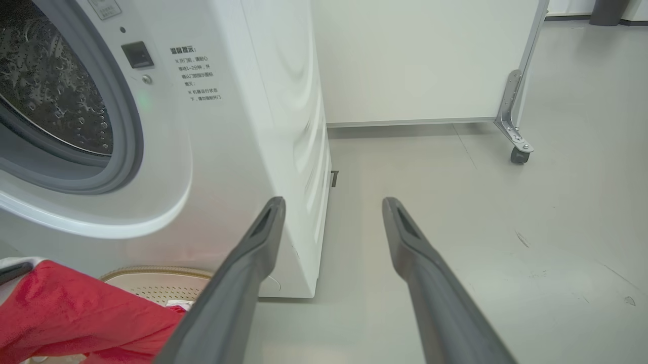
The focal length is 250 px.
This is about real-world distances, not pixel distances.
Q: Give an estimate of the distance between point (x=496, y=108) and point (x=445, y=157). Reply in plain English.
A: The segment joining point (x=496, y=108) and point (x=445, y=157) has a length of 9.2 inches.
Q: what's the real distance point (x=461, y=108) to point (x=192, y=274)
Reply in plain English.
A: Straight-line distance, point (x=461, y=108) to point (x=192, y=274): 35.6 inches.
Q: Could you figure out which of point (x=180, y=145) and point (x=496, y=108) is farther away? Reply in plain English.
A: As for point (x=180, y=145) and point (x=496, y=108), the farther away is point (x=496, y=108).
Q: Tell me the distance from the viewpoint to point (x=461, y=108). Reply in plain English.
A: In this image, the depth of point (x=461, y=108) is roughly 32.0 inches.
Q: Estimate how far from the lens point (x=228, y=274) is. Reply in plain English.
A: The z-distance from the camera to point (x=228, y=274) is 2.9 inches.
